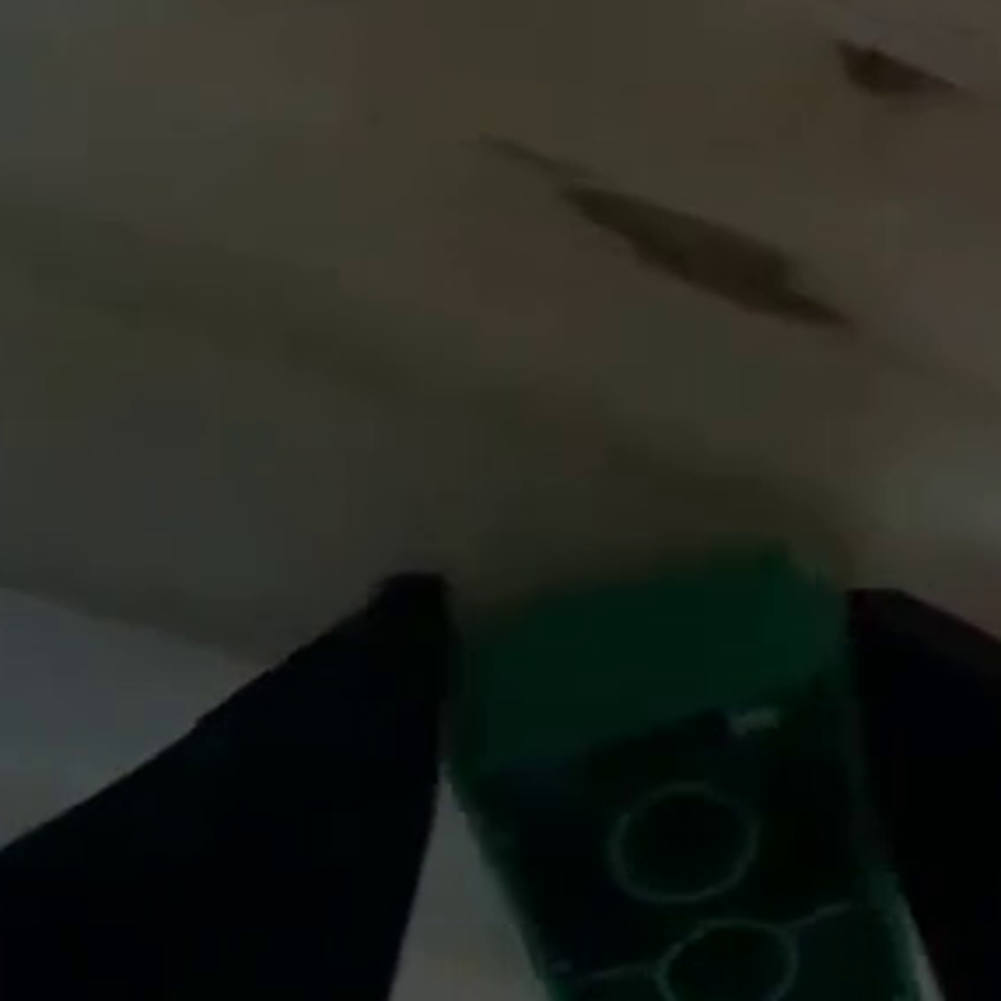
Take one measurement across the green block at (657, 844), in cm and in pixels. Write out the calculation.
Physical span ≈ 3.1 cm
Edge pixels: (503, 878), (873, 799)
Apparent span = √((873 − 503)² + (878 − 799)²) = 378 px
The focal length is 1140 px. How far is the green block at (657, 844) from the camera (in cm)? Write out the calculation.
Depth = focal length × physical span / apparent span = 1140 × 3.1 / 378 = 9.3 cm
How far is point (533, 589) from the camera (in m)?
0.106
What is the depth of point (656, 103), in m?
0.088
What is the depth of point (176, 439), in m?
0.095
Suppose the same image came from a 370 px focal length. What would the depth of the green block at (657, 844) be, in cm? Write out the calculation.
Depth = focal length × physical span / apparent span = 370 × 3.1 / 378 = 3.0 cm
